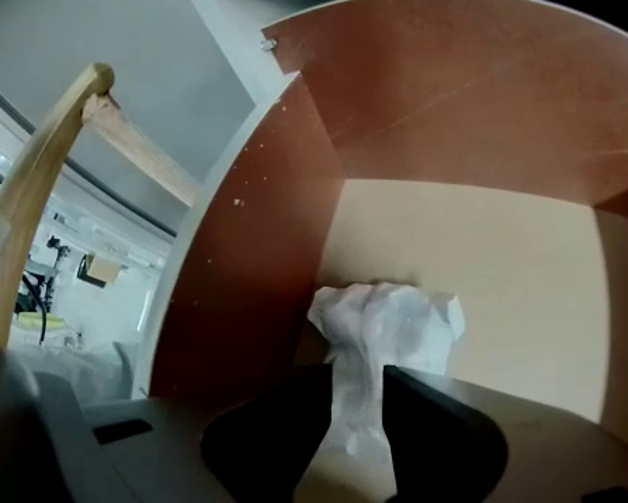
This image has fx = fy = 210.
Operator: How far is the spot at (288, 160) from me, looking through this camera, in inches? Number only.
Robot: 4.5
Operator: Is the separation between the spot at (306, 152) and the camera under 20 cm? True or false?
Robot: True
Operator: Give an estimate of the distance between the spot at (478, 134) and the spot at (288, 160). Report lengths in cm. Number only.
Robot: 11.7
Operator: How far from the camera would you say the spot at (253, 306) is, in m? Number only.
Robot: 0.106
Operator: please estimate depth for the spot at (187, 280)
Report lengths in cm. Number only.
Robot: 7.5
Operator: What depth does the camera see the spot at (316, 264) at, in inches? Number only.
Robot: 6.3
